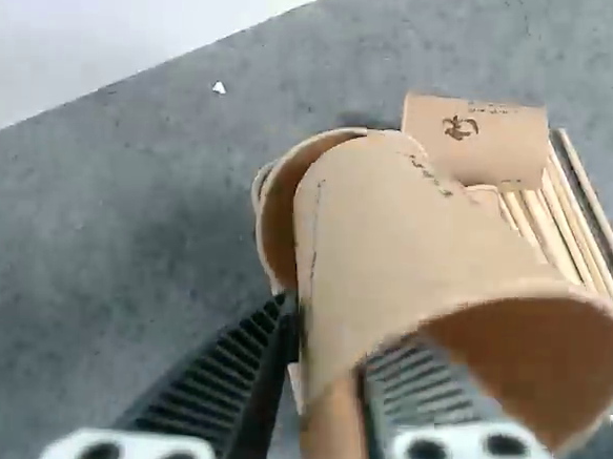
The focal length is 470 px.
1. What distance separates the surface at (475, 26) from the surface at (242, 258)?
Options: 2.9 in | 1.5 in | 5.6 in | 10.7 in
10.7 in
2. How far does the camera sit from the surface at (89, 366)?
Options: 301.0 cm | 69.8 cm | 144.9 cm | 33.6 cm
33.6 cm
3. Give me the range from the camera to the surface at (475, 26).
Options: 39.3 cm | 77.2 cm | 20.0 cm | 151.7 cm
39.3 cm
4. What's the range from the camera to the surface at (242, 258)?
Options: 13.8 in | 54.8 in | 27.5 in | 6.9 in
13.8 in
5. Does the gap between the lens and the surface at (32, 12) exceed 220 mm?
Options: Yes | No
Yes
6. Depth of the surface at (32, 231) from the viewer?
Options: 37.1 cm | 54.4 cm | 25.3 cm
37.1 cm
